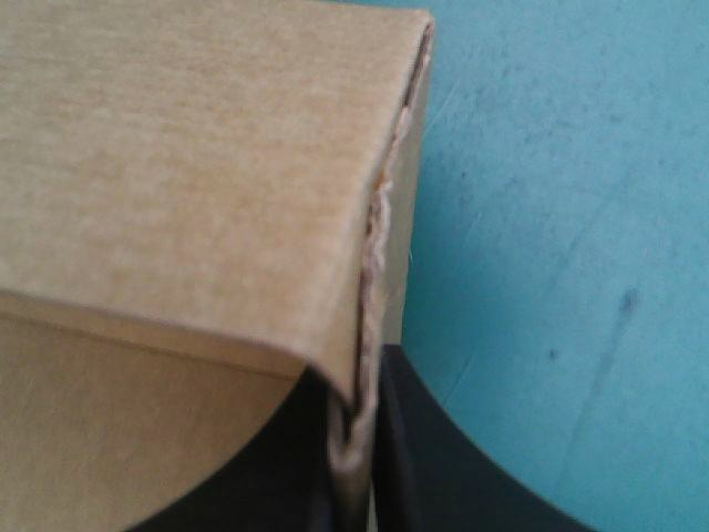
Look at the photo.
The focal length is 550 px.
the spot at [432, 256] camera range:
24.4 cm
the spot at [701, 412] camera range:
22.6 cm
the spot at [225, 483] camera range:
6.9 cm
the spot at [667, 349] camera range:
22.8 cm
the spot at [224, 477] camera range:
7.1 cm
